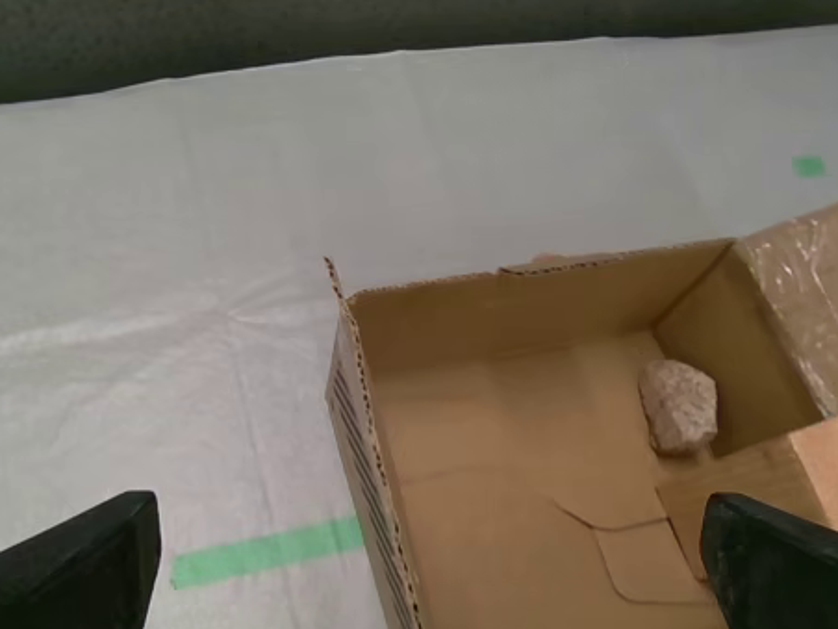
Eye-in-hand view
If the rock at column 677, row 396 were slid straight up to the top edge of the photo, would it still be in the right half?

yes

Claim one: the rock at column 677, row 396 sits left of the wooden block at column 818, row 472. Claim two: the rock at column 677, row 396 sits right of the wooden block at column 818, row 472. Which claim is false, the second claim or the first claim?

the second claim

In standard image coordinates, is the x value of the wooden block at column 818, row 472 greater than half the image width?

yes

